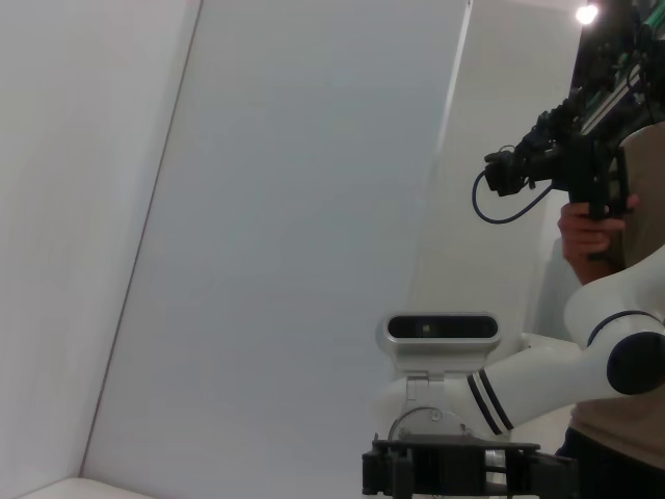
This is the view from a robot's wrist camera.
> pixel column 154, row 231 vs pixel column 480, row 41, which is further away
pixel column 480, row 41
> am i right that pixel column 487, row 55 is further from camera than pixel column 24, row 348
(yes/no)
yes
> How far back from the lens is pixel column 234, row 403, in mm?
829
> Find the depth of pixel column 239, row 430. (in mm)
824
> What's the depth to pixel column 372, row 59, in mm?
875
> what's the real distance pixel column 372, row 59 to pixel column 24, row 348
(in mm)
566
